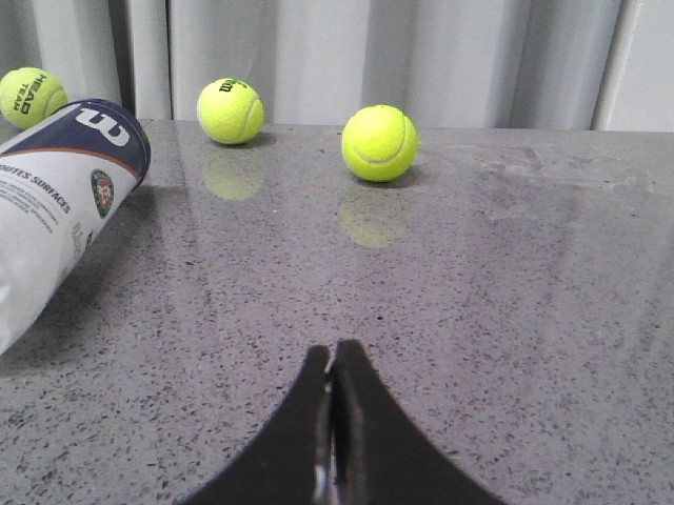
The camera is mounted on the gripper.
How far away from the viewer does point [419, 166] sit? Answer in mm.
512 millimetres

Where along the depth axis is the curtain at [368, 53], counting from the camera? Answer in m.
0.615 metres

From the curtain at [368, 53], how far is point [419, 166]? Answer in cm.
18.6 centimetres

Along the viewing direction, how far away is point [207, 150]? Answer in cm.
53.0 centimetres

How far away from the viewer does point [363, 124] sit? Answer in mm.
439 millimetres

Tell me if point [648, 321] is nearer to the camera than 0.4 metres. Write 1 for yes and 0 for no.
1

